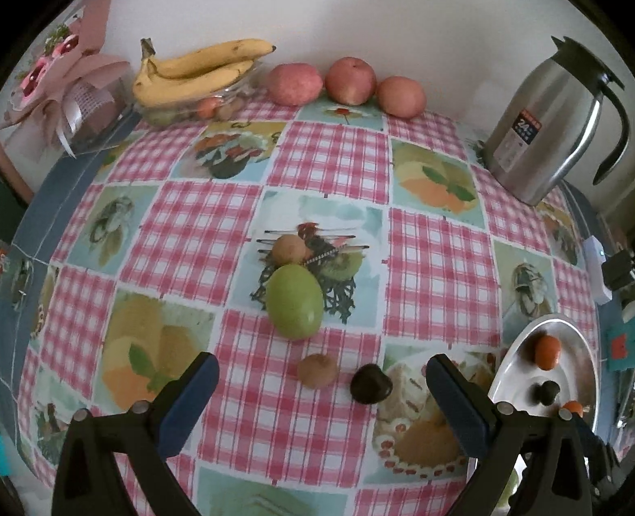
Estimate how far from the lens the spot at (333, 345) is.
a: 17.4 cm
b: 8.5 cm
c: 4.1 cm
a
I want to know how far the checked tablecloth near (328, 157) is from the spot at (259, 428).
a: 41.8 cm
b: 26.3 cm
b
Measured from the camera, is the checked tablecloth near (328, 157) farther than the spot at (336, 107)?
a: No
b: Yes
a
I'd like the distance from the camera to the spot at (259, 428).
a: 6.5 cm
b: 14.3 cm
b
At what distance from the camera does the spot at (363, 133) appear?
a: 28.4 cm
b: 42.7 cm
a
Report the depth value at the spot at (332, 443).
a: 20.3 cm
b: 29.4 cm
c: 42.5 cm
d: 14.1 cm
d
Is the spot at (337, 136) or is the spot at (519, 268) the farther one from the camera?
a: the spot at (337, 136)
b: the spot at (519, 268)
a
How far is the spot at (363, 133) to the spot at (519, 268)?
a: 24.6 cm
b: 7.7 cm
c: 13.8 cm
a
